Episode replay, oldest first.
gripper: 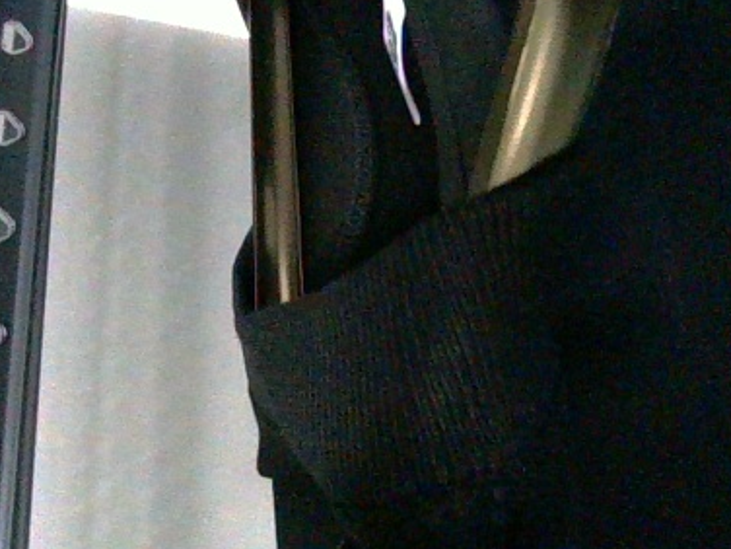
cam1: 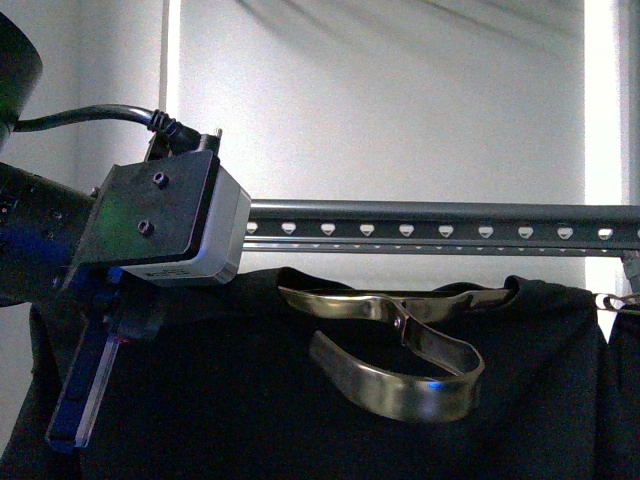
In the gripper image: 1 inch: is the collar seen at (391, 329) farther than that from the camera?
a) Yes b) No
a)
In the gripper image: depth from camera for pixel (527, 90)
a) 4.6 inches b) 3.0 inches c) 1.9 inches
b)
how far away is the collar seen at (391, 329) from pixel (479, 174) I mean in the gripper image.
0.7 inches
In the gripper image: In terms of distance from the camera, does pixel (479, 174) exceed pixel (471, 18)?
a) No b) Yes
a)
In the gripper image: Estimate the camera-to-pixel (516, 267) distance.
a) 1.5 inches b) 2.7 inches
b)
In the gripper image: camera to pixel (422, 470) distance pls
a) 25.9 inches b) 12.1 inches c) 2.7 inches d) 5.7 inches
c)
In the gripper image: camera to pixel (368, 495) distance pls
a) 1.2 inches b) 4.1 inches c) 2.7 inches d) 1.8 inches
c)
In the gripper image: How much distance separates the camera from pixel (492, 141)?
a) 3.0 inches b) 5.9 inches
a)
